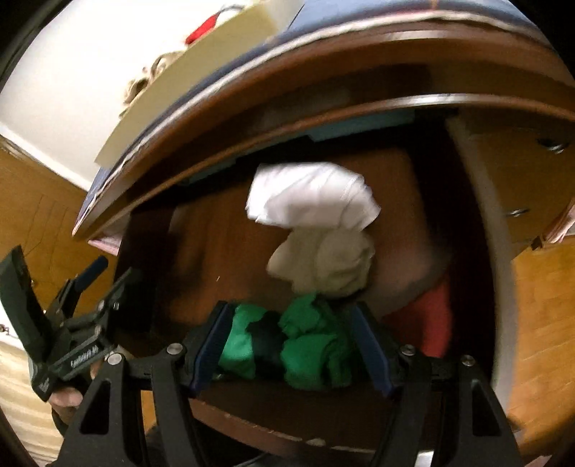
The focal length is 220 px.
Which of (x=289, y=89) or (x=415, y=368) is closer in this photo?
(x=415, y=368)

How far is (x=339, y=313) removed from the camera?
0.16 meters

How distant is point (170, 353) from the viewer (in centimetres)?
6.8

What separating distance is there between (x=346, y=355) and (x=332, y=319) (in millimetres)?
28

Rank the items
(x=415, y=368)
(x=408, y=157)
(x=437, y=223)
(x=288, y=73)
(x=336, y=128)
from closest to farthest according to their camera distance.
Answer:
(x=415, y=368), (x=288, y=73), (x=437, y=223), (x=408, y=157), (x=336, y=128)

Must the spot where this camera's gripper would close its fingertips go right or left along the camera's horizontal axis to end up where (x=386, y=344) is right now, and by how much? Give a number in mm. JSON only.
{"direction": "right", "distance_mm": 38}

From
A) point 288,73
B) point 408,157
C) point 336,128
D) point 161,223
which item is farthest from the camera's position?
point 161,223

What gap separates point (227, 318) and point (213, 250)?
0.17 meters

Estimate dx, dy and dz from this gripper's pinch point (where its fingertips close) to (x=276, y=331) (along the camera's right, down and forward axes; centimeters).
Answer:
(-1.1, 2.6, 2.5)

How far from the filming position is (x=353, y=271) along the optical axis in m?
0.15

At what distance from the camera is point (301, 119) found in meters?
0.12

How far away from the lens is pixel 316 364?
5.09 inches

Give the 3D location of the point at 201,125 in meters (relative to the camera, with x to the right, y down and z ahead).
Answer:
(-0.058, -0.080, 0.121)

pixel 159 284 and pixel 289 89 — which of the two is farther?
pixel 159 284

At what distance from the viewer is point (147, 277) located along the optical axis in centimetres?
29.9

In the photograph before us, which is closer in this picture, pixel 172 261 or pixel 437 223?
pixel 437 223

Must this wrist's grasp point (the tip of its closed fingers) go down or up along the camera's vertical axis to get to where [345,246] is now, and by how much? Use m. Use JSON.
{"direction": "up", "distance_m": 0.036}

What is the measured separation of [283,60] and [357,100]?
0.05 meters

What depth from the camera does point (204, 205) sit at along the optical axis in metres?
0.30

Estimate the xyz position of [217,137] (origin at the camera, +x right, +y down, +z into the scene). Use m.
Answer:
(-0.050, -0.077, 0.136)

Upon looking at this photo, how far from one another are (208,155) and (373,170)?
148 mm

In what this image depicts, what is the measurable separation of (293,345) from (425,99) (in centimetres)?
17.9

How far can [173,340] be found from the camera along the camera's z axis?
0.828ft

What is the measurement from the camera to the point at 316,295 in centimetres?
16.0

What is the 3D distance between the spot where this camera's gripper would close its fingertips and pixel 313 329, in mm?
31

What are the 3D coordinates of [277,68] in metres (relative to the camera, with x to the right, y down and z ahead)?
(-0.006, -0.088, 0.083)

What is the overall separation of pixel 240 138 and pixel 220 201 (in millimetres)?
158
